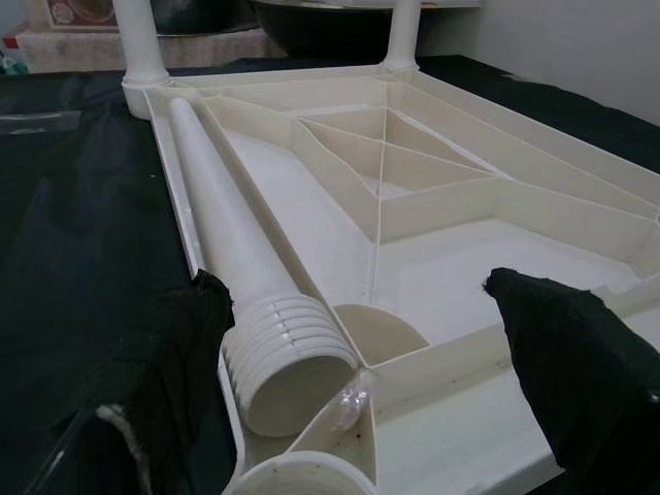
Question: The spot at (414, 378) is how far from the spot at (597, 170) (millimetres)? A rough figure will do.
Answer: approximately 266 millimetres

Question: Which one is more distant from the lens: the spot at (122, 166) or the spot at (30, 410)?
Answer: the spot at (122, 166)

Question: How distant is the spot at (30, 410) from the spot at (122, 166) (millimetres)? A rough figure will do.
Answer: approximately 219 millimetres

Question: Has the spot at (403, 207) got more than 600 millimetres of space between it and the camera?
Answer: nope

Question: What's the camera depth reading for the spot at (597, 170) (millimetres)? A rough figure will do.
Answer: approximately 330 millimetres

